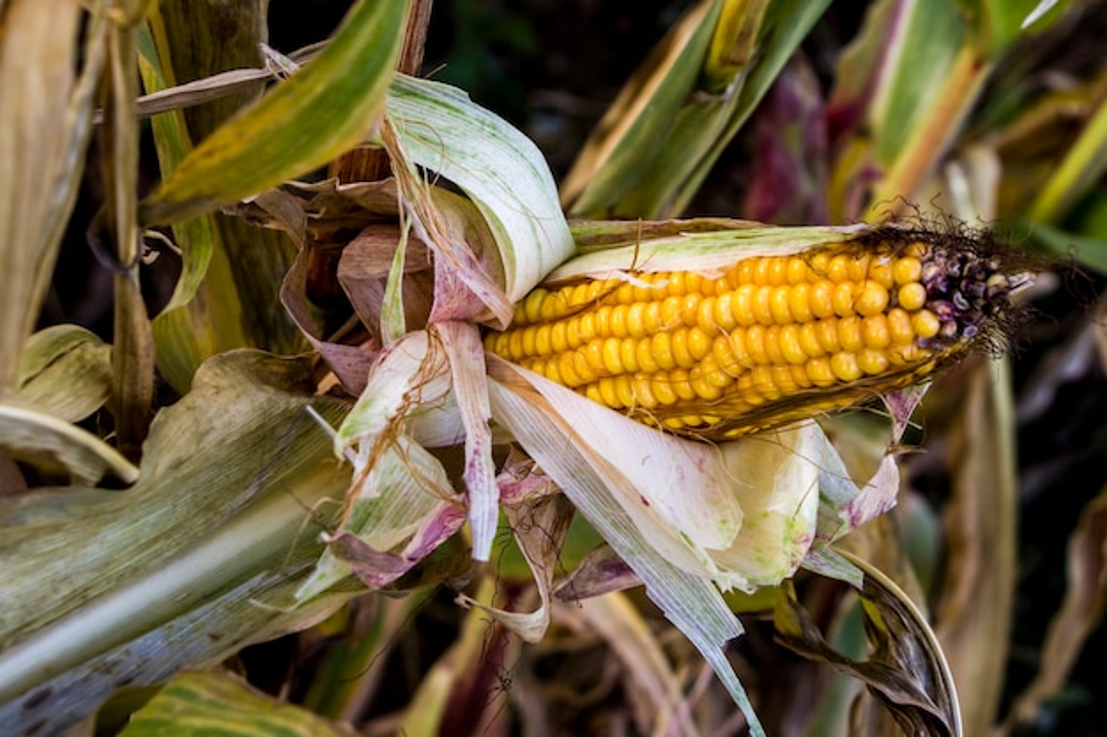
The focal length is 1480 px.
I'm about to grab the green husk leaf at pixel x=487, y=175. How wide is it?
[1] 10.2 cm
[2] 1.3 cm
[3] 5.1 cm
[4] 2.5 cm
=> 4
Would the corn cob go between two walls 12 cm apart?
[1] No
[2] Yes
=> 2
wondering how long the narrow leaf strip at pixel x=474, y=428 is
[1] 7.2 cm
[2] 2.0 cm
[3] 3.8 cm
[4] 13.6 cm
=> 1
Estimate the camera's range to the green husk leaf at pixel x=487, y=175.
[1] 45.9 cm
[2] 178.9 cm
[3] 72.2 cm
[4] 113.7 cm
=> 1
